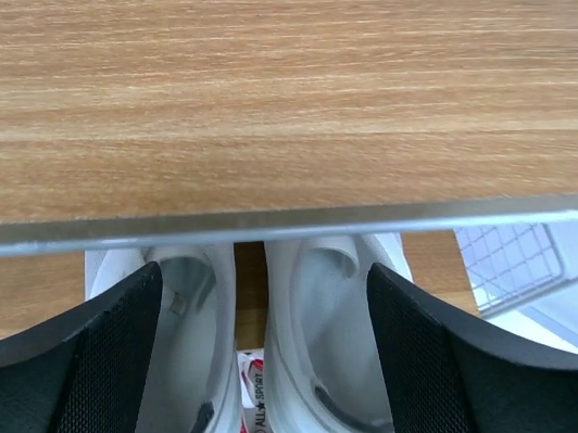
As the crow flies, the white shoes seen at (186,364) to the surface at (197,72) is 11.3 cm.
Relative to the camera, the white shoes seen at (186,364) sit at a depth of 16.4 cm.
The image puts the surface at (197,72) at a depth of 10.1 cm.
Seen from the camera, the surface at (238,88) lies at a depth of 10.1 cm.
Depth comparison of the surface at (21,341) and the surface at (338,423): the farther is the surface at (338,423).
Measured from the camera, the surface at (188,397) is 15.6 cm away.
